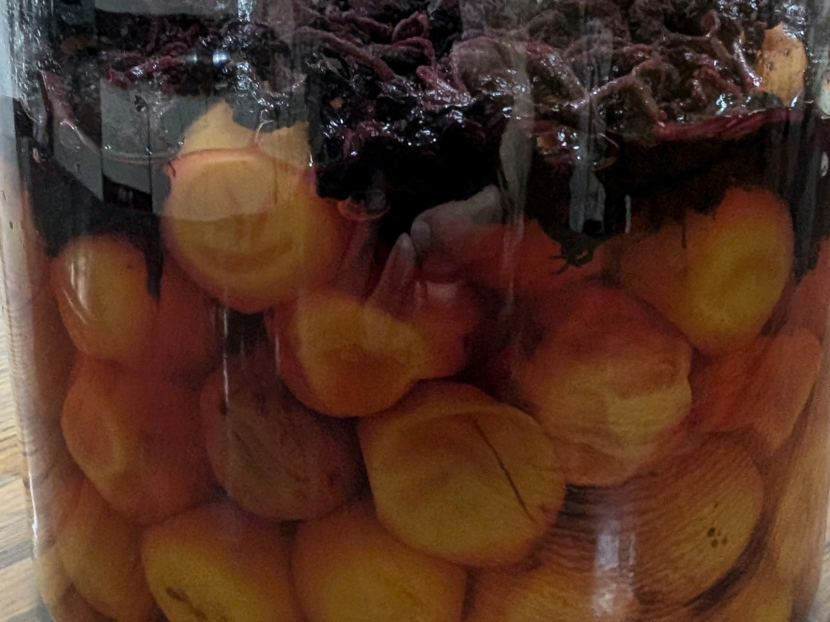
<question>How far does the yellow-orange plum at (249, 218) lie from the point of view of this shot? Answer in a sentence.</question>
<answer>The camera is 12 inches from the yellow-orange plum at (249, 218).</answer>
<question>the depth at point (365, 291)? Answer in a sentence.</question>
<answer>The camera is 11 inches from point (365, 291).</answer>
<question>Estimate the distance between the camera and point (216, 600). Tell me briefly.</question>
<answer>12 inches from the camera.</answer>
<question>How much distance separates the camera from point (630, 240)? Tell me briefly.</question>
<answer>Depth: 11 inches.</answer>
